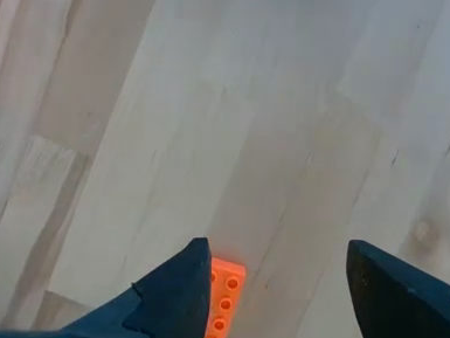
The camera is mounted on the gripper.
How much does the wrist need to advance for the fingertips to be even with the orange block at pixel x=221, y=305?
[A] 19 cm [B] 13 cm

[B]

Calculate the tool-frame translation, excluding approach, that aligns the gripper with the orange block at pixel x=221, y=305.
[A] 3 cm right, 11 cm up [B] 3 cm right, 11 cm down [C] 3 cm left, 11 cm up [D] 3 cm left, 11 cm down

[D]

